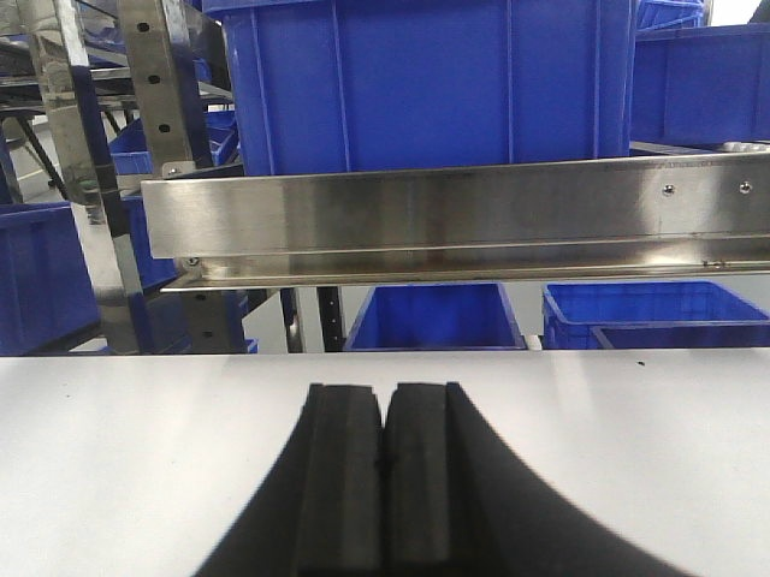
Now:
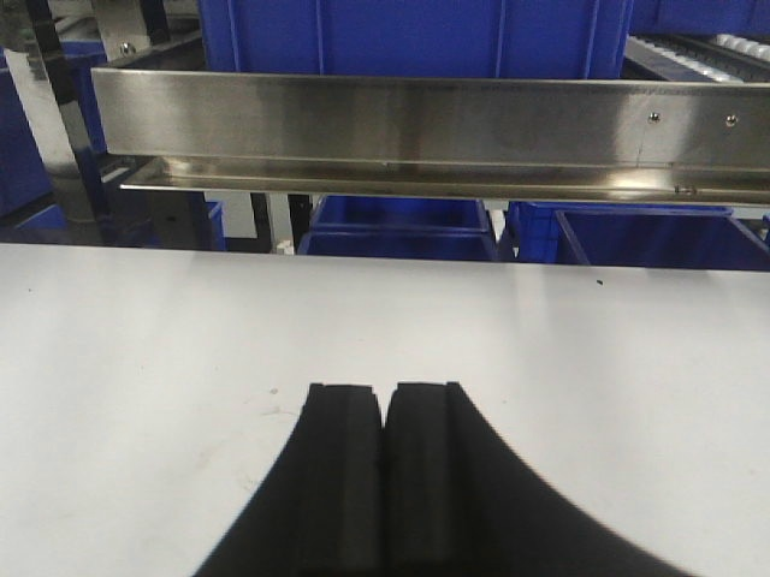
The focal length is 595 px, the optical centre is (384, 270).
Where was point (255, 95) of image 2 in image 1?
[287, 194]
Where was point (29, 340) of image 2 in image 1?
[62, 440]
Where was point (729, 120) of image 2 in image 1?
[743, 188]
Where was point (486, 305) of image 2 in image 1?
[524, 388]
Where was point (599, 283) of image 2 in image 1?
[640, 364]
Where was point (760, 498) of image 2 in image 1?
out of view
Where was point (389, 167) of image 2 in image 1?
[416, 256]
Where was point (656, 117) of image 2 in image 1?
[670, 189]
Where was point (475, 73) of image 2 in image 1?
[491, 163]
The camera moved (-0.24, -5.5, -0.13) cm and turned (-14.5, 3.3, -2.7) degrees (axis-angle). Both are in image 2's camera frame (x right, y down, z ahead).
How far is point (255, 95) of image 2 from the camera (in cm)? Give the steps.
In image 1: (287, 194)
Lens distortion: small
Without the rotation = (287, 194) rotated by (14.5, -3.3, 2.7) degrees = (251, 25)
Parallax in y = 25 - 95 = -70 px
Pixels from centre = 25 - 270 = -245 px
Depth = (focal length * move down - pixels from centre * move ahead) / parallax = (595 * (-5.5) - (-245) * (-0.13)) / (-70) = (-3272.5 - 31.85) / (-70) = -3304.35 / (-70) = 47.2 cm
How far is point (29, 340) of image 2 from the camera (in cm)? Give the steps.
In image 1: (62, 440)
Lens distortion: small
Without the rotation = (62, 440) rotated by (14.5, -3.3, 2.7) degrees = (25, 272)
Parallax in y = 272 - 340 = -68 px
Pixels from centre = 272 - 270 = 2 px
Depth = (focal length * move down - pixels from centre * move ahead) / parallax = (595 * (-5.5) - 2 * (-0.13)) / (-68) = (-3272.5 - (-0.26)) / (-68) = -3272.24 / (-68) = 48.1 cm
